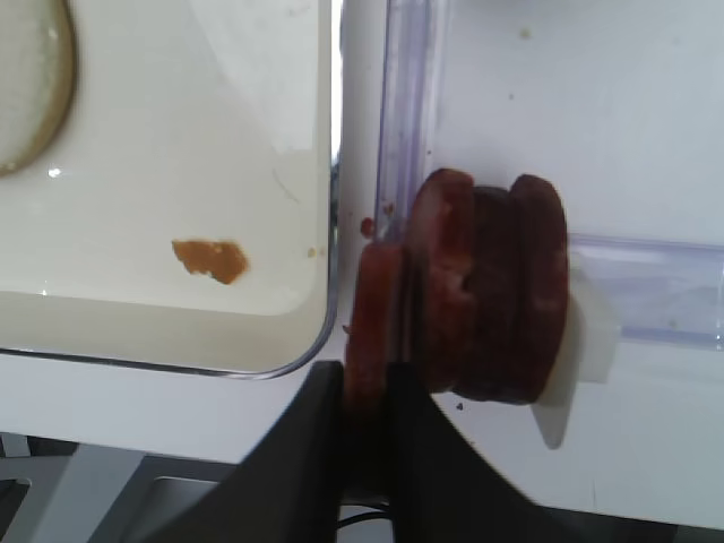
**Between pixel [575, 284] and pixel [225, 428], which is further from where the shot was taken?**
That's pixel [225, 428].

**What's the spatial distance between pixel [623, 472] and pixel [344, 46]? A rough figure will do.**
Roughly 18 cm.

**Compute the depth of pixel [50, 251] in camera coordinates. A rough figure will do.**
Looks like 20 cm.

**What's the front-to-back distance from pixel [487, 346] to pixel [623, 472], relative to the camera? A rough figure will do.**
That's about 8 cm.

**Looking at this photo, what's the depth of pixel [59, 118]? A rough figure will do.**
17 cm.

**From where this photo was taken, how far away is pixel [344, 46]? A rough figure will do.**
The depth is 16 cm.

